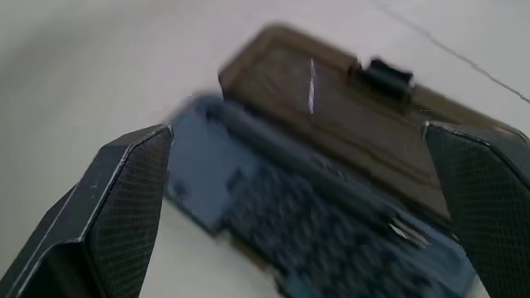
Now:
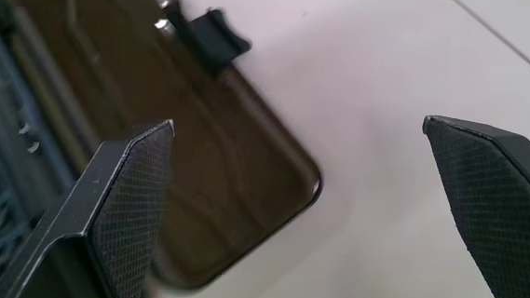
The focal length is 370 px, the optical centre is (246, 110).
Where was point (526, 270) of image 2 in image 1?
on the gripper
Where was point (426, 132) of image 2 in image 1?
on the gripper
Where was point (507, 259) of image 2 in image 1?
on the gripper
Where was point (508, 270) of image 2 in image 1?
on the gripper
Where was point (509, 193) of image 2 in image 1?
on the gripper
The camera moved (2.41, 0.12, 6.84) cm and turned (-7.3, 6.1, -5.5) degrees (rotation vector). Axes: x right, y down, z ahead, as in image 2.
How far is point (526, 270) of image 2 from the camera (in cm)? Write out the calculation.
Match in image 1: it moves with the camera, so can't triangulate
Depth ≈ 6.4 cm
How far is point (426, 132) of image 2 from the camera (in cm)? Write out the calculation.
Match in image 1: it moves with the camera, so can't triangulate
Depth ≈ 10.1 cm
